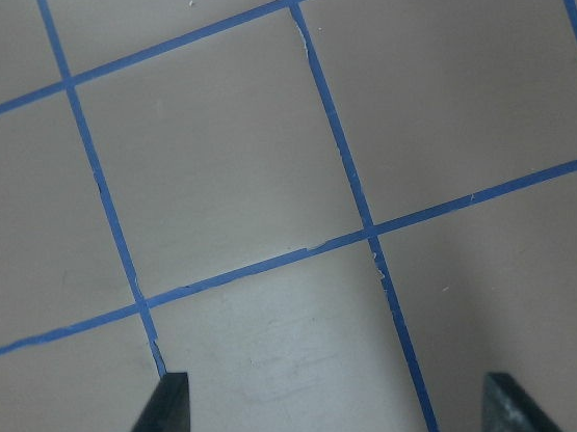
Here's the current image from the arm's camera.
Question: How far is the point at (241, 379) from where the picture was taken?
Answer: Around 48.7 centimetres.

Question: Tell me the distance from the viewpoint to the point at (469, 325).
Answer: I'd estimate 46.7 centimetres.

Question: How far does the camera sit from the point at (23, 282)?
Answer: 50.4 centimetres, roughly.

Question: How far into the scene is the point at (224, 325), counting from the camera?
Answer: Looks like 48.7 centimetres.

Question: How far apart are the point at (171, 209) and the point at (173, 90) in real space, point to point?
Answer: My estimate is 11.9 centimetres.

